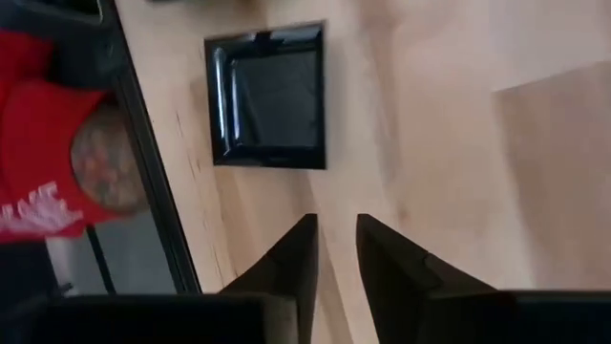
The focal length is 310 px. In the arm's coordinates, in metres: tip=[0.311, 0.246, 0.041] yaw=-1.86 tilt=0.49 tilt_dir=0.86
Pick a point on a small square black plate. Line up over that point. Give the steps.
Small square black plate: pixel (263, 63)
Going straight down, the gripper lands at: (370, 197)
Gap right in the image ≈ -0.051 m
Gap up in the image ≈ 0.063 m
Image right, in the arm's axes = (cos(yaw), sin(yaw)) = (cos(-1.86), sin(-1.86)) = (-0.285, -0.958)
Image up, in the arm's axes = (-sin(yaw), cos(yaw)) = (0.958, -0.285)
Move = gap right * image right + gap up * image up = -0.051 * (-0.285, -0.958) + 0.063 * (0.958, -0.285) = (0.075, 0.031) m
Goal = tip + move = (0.311, 0.246) + (0.075, 0.031) = (0.386, 0.277) m
Distance to move = sqrt(0.075^2 + 0.031^2) = 0.081 m
Lined up before moving (within 0.02 m)? 0.081 >= 0.02, so no
